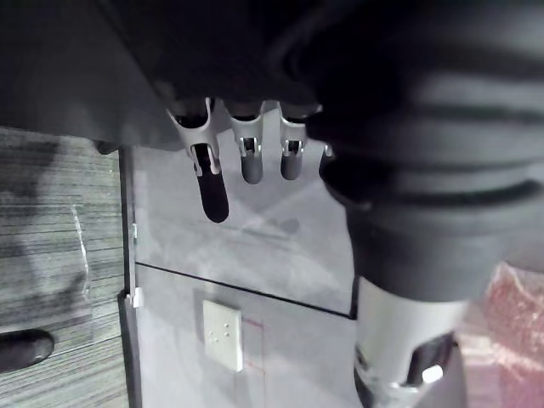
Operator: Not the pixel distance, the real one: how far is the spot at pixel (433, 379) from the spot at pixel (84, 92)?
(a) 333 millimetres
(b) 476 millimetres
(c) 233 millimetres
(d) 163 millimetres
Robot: a
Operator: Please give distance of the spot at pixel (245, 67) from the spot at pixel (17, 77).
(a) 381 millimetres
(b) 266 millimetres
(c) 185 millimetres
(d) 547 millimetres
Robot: b
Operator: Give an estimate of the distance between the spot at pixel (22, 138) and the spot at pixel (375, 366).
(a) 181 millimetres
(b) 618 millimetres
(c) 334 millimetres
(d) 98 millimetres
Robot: b
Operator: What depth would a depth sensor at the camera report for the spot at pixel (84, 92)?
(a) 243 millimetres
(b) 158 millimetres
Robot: a
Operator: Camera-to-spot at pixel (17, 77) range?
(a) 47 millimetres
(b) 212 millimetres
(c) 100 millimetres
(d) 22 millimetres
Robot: b
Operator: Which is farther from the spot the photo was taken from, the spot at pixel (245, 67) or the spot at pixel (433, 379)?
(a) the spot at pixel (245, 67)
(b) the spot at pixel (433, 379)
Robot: b
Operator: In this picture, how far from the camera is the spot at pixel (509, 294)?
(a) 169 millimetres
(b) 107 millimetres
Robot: a
